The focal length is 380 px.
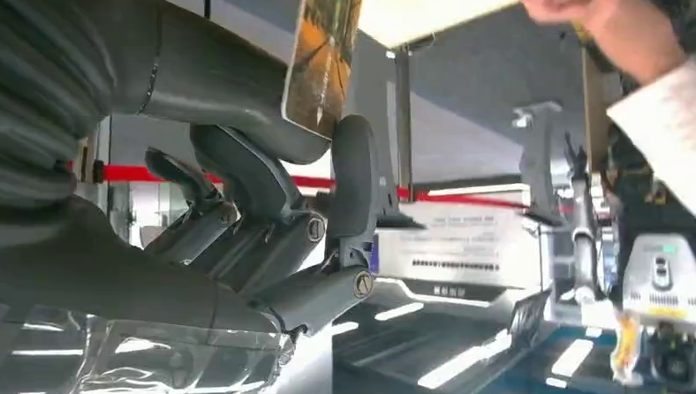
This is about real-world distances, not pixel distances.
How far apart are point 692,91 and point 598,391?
3621 millimetres

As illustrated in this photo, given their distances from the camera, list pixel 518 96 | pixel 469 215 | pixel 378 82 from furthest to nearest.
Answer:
pixel 469 215 → pixel 518 96 → pixel 378 82

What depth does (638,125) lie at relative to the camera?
65.2 cm

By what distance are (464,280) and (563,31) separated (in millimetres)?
4989

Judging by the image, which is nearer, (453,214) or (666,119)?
(666,119)

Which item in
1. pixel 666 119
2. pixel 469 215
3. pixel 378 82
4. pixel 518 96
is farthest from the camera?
pixel 469 215

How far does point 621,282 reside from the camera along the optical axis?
163.3cm

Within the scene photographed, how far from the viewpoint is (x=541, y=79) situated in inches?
103.66

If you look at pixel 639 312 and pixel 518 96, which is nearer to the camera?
pixel 639 312

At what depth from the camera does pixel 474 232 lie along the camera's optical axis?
6.412m

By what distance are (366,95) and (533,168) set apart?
2289 millimetres

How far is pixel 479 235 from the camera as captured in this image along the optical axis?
6.361m

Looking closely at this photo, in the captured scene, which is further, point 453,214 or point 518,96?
point 453,214

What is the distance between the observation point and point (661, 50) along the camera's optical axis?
55.4 centimetres

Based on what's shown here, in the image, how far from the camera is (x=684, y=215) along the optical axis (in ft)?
4.952

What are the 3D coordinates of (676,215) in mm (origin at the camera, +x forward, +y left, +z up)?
(1529, -1301, -72)

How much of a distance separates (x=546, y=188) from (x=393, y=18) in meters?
2.981

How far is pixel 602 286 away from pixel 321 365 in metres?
2.390

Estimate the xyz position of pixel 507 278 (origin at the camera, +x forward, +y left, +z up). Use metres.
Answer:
(5.936, -2.468, -1.270)

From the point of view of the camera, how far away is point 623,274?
163.2cm

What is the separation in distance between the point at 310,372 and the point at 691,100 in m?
3.263

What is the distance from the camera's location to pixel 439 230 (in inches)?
268.51

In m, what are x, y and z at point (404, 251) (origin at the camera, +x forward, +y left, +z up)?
(7.255, -1.057, -1.032)
